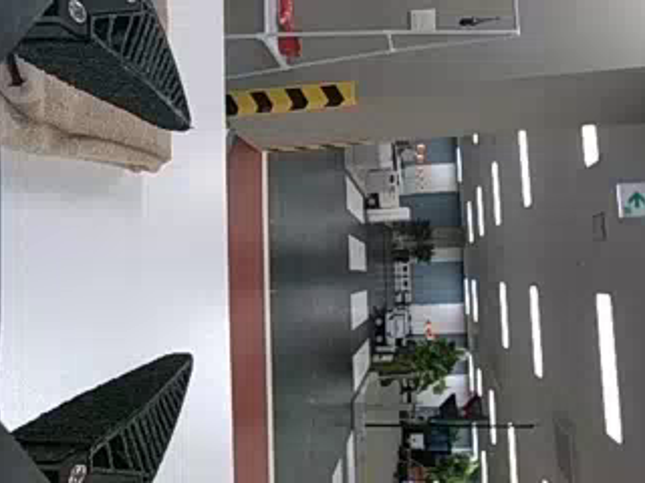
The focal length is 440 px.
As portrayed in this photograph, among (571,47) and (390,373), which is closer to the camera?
(571,47)

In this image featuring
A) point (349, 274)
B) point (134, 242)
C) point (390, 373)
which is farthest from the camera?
point (390, 373)

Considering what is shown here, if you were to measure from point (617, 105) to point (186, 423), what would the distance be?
2718 mm

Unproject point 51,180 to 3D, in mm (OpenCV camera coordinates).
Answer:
(-219, -50, 377)

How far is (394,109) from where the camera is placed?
7.797 ft

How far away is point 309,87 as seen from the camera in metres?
2.254

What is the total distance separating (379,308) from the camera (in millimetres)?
10257

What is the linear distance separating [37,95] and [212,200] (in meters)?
0.333

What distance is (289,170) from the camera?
4.088 m

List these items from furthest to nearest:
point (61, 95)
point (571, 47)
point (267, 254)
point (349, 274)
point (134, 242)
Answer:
point (349, 274), point (267, 254), point (571, 47), point (134, 242), point (61, 95)

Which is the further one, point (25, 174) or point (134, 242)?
point (134, 242)

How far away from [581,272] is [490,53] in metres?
3.038

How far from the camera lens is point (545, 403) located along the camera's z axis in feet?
18.435

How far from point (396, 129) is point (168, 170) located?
7.649 ft

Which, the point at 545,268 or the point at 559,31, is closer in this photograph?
the point at 559,31

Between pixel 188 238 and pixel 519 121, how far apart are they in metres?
2.500

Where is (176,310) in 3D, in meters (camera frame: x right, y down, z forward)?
(-0.172, 0.083, 0.541)

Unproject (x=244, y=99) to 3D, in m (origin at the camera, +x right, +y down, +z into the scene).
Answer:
(-0.402, -0.751, 2.355)

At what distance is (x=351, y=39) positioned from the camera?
7.257 ft

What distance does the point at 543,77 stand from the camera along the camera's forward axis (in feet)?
6.519

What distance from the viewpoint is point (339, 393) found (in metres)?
5.584

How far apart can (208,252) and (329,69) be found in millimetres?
1854

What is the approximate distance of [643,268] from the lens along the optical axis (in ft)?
9.604
